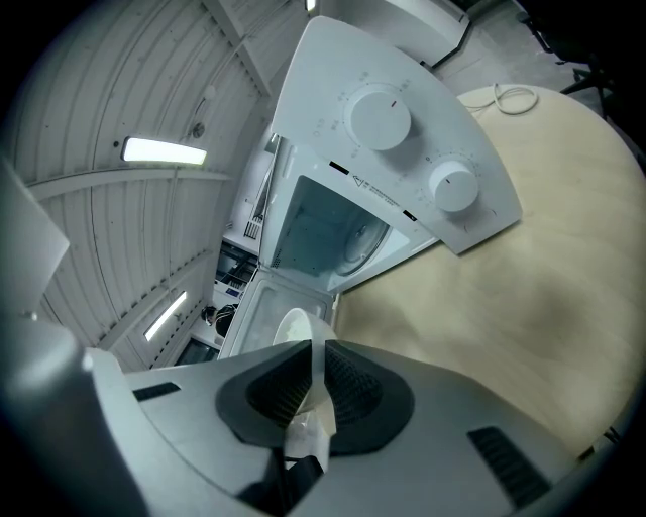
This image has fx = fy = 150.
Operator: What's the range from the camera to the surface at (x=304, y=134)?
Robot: 98 mm or so.
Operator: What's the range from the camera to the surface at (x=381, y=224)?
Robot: 309 mm or so.
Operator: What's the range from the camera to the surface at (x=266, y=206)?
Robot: 215 mm or so.
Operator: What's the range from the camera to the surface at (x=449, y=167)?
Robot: 81 mm or so.
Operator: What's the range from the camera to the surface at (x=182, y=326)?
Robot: 2945 mm or so.
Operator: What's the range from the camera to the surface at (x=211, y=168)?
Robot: 2169 mm or so.
